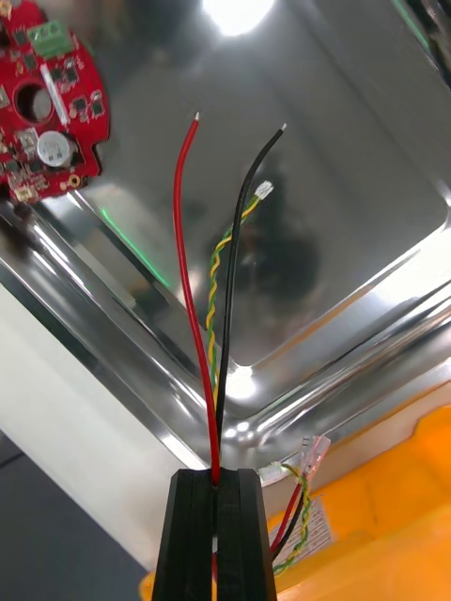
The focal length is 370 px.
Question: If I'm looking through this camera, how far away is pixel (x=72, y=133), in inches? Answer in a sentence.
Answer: From where the picture was taken, pixel (x=72, y=133) is about 7.6 inches away.

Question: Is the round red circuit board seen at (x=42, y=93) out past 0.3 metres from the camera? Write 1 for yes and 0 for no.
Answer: 0

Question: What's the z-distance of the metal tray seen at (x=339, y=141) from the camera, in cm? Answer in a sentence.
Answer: Looking through the camera, the metal tray seen at (x=339, y=141) is about 18.4 centimetres away.

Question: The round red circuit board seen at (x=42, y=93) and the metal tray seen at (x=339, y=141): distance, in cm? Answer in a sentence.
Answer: The round red circuit board seen at (x=42, y=93) and the metal tray seen at (x=339, y=141) are 15.5 centimetres apart.

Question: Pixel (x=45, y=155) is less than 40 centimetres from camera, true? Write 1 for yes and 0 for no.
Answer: 1

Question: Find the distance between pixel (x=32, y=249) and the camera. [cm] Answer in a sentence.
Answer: The depth of pixel (x=32, y=249) is 21.2 centimetres.

